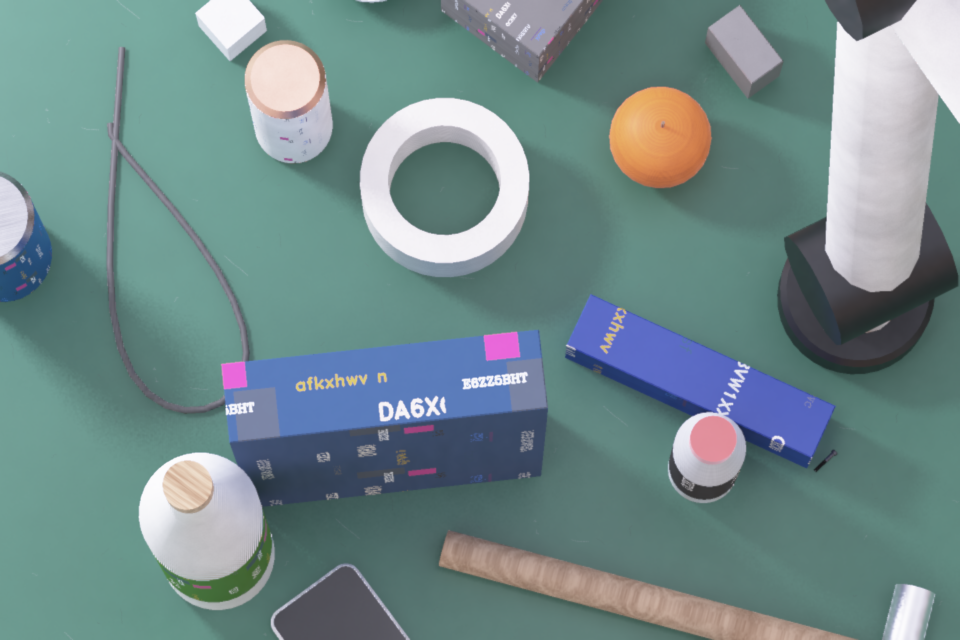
Is the bottle at (207, 530) nearer to the point the photo was taken from than point (854, 31)? Answer yes or no.
=> no
In this picture, how far from the camera is point (839, 43)?
=> Roughly 2.27 m from the viewpoint.
What depth would a depth sensor at the camera report for point (538, 451)?
=> Roughly 2.64 m from the viewpoint.
Tell me the distance between point (238, 72) and point (839, 43).
=> Estimated: 0.64 m.
How far from the camera would you say point (336, 402) is?
=> It's 2.48 m away.
distance from camera to point (222, 562)?
=> Somewhere near 2.54 m.
Estimate the distance that separates point (854, 31) and the bottle at (207, 530).
=> Straight line: 0.58 m.
Guess how far point (238, 72) is from the lens.
=> It's 2.79 m away.
